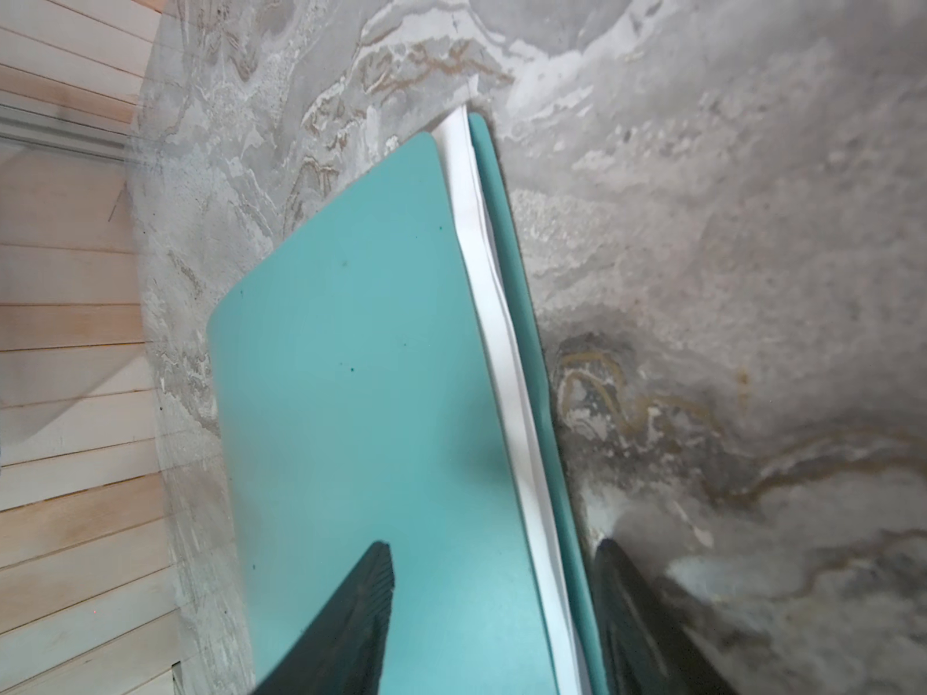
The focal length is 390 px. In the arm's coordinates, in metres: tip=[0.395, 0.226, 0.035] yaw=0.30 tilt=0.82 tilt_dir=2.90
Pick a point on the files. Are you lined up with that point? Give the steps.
Files: pixel (496, 337)
Where the gripper would land if lowered vertically: (520, 540)
Gap right in the image ≈ -0.007 m
Gap up in the image ≈ 0.050 m
Image right, in the arm's axes = (cos(yaw), sin(yaw)) = (cos(0.30), sin(0.30)) = (0.955, 0.296)
Image up, in the arm's axes = (-sin(yaw), cos(yaw)) = (-0.296, 0.955)
Move = gap right × image right + gap up × image up = -0.007 × (0.955, 0.296) + 0.050 × (-0.296, 0.955) = (-0.021, 0.046) m
Target = tip + move = (0.395, 0.226) + (-0.021, 0.046) = (0.374, 0.272) m
Distance to move = √((-0.021)² + 0.046²) = 0.051 m
Lined up (within 0.02 m)? 0.051 ≥ 0.02, so no
